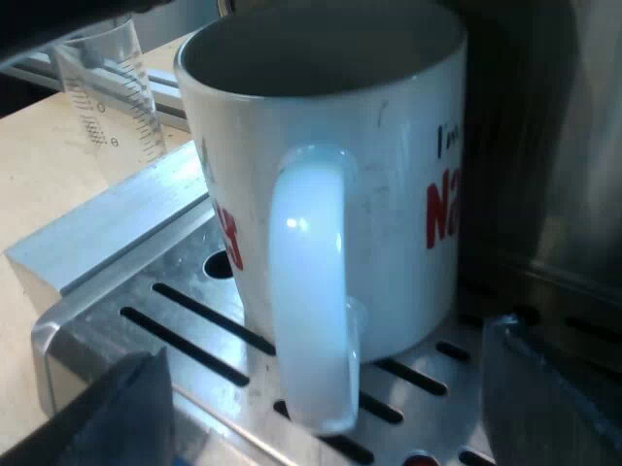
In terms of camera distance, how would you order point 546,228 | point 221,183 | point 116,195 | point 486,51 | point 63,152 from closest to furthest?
point 221,183 < point 486,51 < point 546,228 < point 116,195 < point 63,152

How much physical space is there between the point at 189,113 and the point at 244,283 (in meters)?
0.057

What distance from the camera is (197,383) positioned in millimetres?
197

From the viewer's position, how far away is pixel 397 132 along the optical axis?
146mm

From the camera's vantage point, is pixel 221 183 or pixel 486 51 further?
pixel 486 51

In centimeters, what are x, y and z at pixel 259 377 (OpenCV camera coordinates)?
(-2.0, 4.4, 19.5)

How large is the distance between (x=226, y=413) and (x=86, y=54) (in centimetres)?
22.3

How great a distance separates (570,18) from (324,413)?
123 mm

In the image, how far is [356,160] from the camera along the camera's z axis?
5.74 inches

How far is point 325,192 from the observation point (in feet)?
0.421

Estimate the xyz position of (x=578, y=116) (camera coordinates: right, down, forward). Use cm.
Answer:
(7.6, -3.7, 17.6)

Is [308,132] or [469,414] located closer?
[308,132]

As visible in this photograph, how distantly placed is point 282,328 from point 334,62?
111 mm

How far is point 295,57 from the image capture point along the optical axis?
0.202 metres

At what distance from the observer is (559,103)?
0.177m

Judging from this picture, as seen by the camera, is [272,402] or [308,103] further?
[272,402]

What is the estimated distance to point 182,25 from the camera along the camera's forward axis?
0.630 m

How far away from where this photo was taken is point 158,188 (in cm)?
30.6

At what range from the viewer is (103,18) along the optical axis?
0.346 feet

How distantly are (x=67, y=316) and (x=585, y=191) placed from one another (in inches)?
7.51

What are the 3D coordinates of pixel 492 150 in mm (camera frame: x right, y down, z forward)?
(58, -31, 201)

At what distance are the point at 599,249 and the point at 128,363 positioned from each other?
15.9 cm

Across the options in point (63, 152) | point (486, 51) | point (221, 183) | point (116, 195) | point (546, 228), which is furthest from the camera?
point (63, 152)
